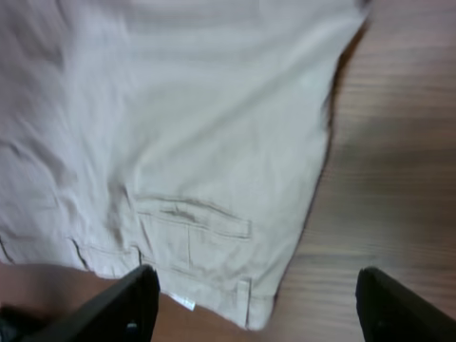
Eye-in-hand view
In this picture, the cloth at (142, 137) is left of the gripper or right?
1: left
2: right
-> 1: left
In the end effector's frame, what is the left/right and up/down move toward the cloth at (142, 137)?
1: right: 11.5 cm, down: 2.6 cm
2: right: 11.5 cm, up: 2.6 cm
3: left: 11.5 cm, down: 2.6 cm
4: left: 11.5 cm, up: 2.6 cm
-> 3: left: 11.5 cm, down: 2.6 cm
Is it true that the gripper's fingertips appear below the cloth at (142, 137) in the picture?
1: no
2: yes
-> 2: yes
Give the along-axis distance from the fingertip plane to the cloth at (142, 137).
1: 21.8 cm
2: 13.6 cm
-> 1: 21.8 cm
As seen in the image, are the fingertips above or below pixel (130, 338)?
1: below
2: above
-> 2: above
